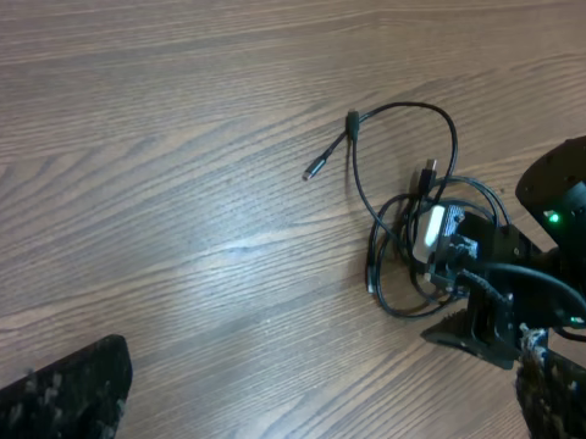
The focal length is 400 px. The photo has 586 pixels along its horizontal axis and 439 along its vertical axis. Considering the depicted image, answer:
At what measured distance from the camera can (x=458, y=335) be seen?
0.991 ft

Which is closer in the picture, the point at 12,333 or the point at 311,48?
the point at 12,333

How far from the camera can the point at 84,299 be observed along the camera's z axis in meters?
0.356

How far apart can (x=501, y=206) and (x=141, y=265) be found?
417 millimetres

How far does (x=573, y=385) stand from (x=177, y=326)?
345 millimetres

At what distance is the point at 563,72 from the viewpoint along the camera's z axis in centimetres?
56.3

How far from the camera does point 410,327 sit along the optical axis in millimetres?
428

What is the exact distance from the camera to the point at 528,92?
53.5 centimetres

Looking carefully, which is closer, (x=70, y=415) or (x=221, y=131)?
(x=70, y=415)

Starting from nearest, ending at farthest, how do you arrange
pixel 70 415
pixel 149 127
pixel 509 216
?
1. pixel 70 415
2. pixel 149 127
3. pixel 509 216

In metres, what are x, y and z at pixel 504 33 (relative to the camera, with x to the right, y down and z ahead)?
(0.306, -0.270, 0.544)

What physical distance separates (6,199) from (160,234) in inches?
4.93

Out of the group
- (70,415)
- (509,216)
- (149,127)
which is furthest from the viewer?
(509,216)

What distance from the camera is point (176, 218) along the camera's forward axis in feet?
1.270

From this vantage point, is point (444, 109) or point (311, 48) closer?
point (311, 48)

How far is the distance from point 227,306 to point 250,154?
15.5 cm

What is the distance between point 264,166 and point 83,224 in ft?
0.570

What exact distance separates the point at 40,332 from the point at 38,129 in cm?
17.6

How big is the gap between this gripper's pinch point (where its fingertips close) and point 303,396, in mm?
323

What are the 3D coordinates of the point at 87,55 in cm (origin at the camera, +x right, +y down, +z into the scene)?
(-19.4, -15.6, 39.4)

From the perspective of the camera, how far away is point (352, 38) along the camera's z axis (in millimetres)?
474

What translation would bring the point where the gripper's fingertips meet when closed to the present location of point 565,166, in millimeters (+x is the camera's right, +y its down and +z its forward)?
(152, -65, 123)

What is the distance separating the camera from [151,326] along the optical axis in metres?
0.365

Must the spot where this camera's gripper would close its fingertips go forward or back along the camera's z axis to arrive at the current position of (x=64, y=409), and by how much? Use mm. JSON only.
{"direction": "back", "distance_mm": 18}

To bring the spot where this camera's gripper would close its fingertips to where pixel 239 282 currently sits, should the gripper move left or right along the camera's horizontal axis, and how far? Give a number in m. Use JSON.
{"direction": "left", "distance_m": 0.058}

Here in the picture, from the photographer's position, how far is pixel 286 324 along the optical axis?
39.5cm

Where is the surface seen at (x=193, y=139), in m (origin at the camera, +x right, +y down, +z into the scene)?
(-0.098, -0.079, 0.405)
